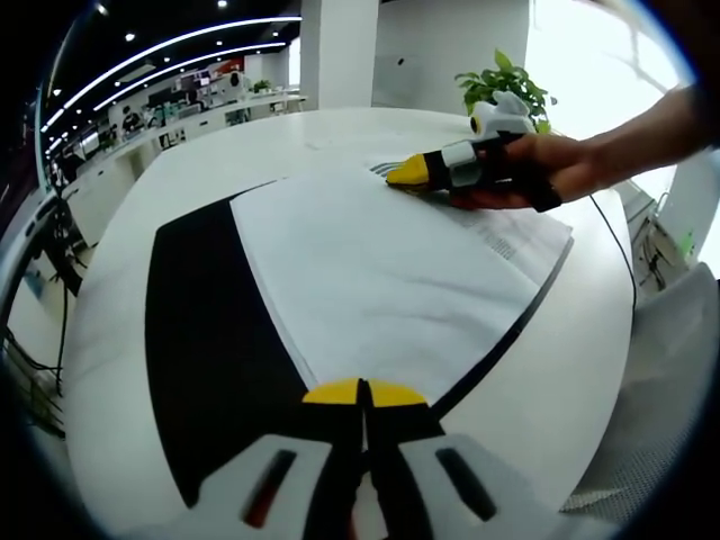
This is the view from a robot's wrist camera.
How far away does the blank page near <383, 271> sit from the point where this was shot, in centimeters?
About 17.7cm
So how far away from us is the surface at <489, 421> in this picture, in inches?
About 4.1in
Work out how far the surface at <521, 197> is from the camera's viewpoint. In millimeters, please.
About 192mm
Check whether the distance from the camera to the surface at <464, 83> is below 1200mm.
Yes
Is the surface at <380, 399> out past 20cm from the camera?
No
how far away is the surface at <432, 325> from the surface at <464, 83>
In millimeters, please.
About 981mm
